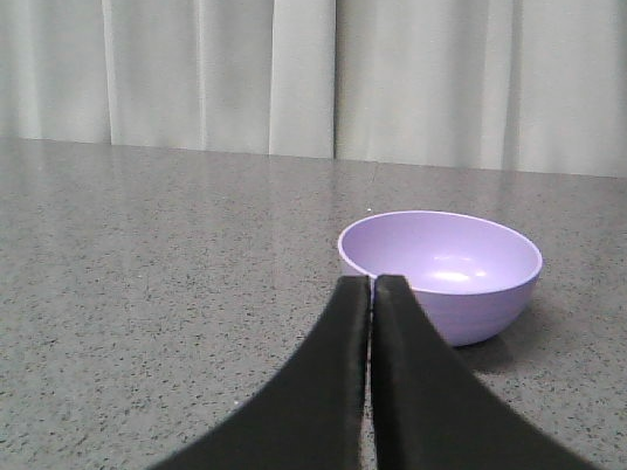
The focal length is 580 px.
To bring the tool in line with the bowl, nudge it right.
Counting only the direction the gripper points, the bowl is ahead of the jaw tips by 0.274m.
